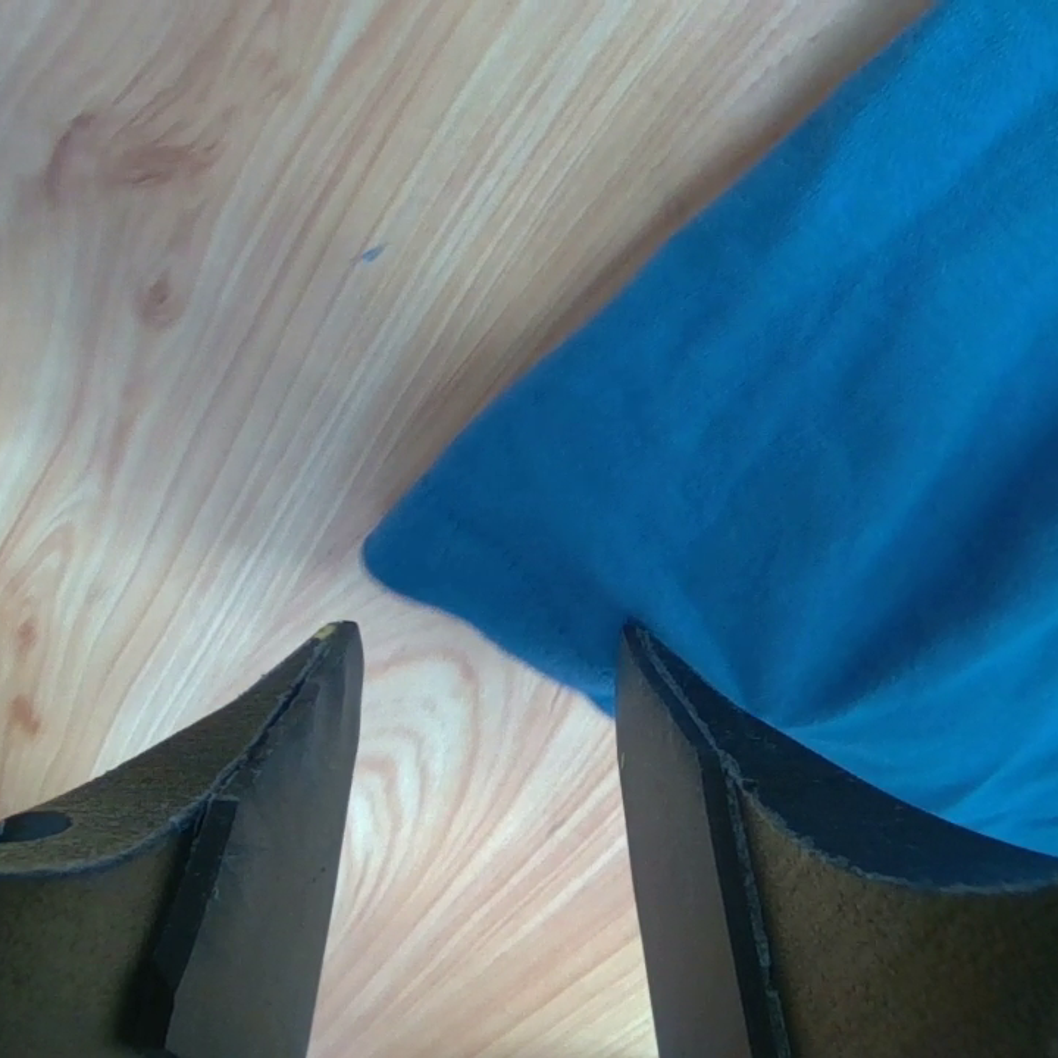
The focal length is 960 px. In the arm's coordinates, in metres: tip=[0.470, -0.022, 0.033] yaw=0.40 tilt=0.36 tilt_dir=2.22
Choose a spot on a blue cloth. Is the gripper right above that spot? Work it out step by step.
Blue cloth: at (967, 443)
Where the gripper would land: (497, 610)
Gap right in the image ≈ 0.068 m
Gap up in the image ≈ 0.034 m
Image right, in the arm's axes = (cos(yaw), sin(yaw)) = (cos(0.40), sin(0.40)) = (0.921, 0.389)
Image up, in the arm's axes = (-sin(yaw), cos(yaw)) = (-0.389, 0.921)
Move = gap right × image right + gap up × image up = 0.068 × (0.921, 0.389) + 0.034 × (-0.389, 0.921) = (0.049, 0.058) m
Target = tip + move = (0.470, -0.022) + (0.049, 0.058) = (0.519, 0.036) m
Length of the move = √(0.049² + 0.058²) = 0.076 m
Lined up (within 0.02 m)? 0.076 ≥ 0.02, so no
